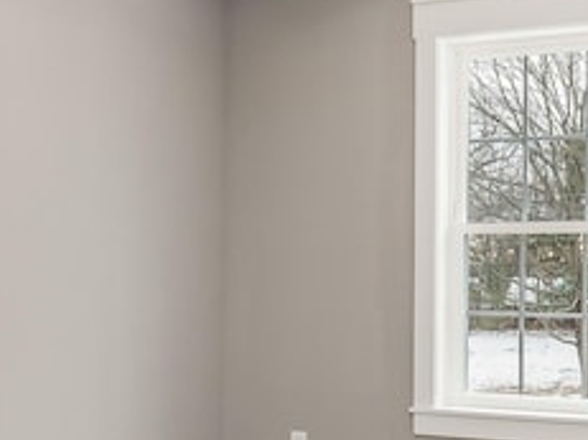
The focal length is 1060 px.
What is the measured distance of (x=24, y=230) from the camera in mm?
3769

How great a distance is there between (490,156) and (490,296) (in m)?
0.58

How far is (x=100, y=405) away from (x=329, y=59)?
5.75 ft

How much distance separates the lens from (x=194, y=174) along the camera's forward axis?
466cm

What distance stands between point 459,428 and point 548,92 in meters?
1.40

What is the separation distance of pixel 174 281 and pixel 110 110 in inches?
30.5

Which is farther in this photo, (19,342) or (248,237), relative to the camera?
(248,237)

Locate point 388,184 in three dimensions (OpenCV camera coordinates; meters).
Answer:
(0.40, -0.15, 4.48)

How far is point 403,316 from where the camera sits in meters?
4.41

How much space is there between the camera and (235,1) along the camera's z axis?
489 centimetres

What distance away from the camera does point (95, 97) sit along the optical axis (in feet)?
13.5

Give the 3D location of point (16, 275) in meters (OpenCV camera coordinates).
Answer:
(-0.95, 0.20, 3.73)

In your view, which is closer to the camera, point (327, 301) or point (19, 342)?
point (19, 342)

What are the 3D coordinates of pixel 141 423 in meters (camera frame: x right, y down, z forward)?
(-0.61, 0.82, 4.27)

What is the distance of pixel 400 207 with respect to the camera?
445 cm

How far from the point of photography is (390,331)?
4.43m

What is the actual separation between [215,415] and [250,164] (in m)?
1.13

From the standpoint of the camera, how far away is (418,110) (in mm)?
4420

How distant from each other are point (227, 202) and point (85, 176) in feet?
3.03

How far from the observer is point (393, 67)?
14.8ft

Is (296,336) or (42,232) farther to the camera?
(296,336)
